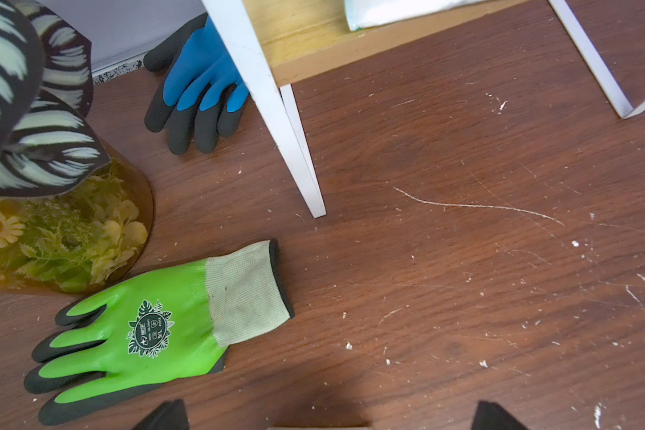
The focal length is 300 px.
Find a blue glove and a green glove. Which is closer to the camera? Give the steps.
Blue glove: pixel (202, 94), depth ≈ 30.3 cm
Green glove: pixel (154, 331), depth ≈ 25.6 cm
Depths: 25.6 < 30.3
Answer: green glove
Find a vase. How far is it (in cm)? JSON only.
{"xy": [65, 244], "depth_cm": 22.7}
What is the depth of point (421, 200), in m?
0.270
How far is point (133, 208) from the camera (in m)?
0.276
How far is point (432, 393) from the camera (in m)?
0.232
